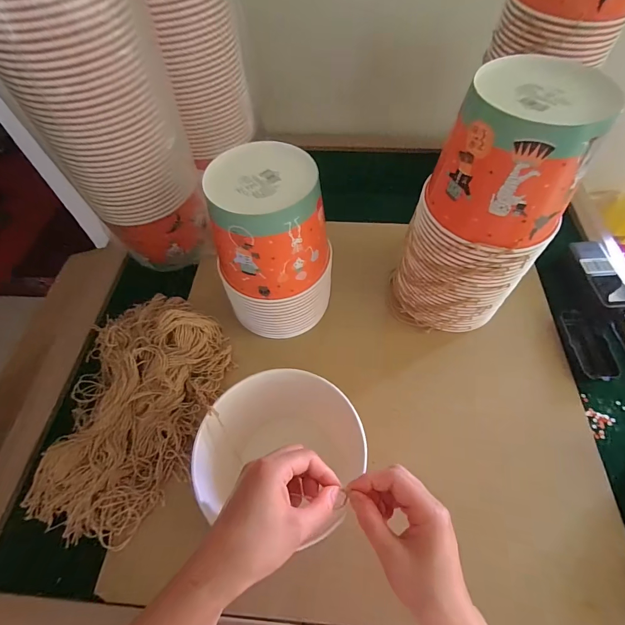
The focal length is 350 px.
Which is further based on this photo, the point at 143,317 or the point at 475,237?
the point at 143,317

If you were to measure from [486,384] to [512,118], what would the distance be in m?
0.338

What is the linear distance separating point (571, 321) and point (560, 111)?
34.2cm

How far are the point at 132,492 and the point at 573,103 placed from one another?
627 millimetres

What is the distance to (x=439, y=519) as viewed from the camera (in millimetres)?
270

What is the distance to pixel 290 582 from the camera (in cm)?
38.9

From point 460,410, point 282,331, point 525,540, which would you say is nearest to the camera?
point 525,540

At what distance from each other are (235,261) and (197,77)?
27.7 centimetres

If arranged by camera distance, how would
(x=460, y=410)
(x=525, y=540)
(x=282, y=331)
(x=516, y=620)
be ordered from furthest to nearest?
(x=282, y=331), (x=460, y=410), (x=525, y=540), (x=516, y=620)

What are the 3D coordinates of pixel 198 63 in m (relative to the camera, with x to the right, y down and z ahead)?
(-0.155, -0.339, 0.477)

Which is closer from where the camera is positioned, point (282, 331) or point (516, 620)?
point (516, 620)

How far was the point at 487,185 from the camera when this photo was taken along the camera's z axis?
13.74 inches

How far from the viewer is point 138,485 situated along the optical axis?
431 mm

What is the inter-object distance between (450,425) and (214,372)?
0.334m

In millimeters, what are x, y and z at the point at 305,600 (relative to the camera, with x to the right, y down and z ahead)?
(-8, 315, 383)

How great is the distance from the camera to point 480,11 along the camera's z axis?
0.535 m

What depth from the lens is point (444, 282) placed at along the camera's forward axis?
460 mm

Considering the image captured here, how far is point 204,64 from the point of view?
0.484m

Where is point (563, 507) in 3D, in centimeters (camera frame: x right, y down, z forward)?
(29.4, 22.8, 41.0)

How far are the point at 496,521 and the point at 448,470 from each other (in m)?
0.069

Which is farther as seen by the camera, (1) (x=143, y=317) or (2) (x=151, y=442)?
(1) (x=143, y=317)

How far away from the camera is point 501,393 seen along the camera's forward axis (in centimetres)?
49.1

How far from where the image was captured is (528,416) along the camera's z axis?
475mm
